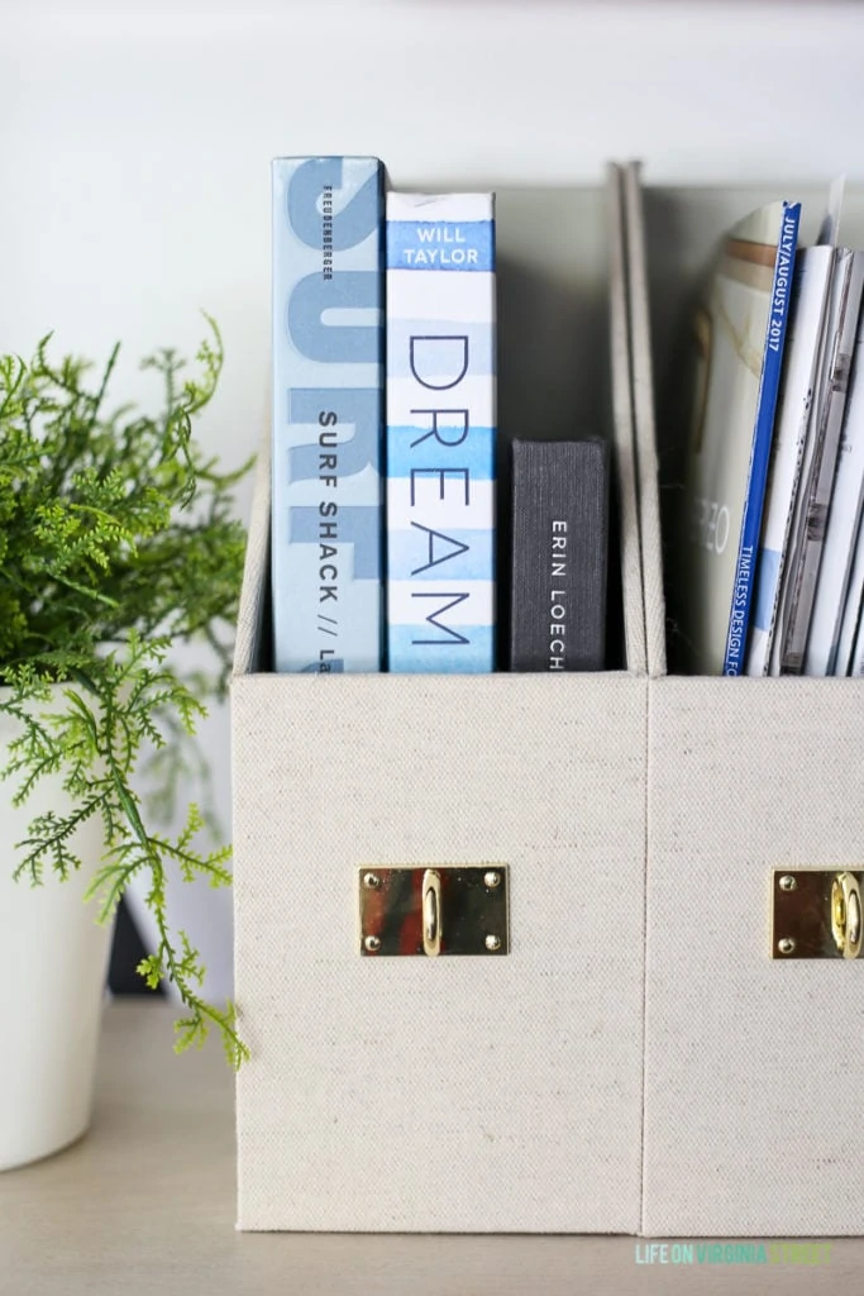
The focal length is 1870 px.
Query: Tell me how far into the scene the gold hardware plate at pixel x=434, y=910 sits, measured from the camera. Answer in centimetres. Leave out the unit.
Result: 55.3
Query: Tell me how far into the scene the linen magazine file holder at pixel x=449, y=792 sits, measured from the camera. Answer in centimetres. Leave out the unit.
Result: 55.3
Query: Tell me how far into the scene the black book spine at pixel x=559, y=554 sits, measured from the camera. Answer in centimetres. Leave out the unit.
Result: 56.6
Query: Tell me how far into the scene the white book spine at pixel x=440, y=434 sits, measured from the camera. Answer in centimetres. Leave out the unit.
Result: 56.2
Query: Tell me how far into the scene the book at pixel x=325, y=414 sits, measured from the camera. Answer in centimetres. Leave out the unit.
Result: 56.3
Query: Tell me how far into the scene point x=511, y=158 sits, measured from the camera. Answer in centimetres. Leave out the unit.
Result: 74.9
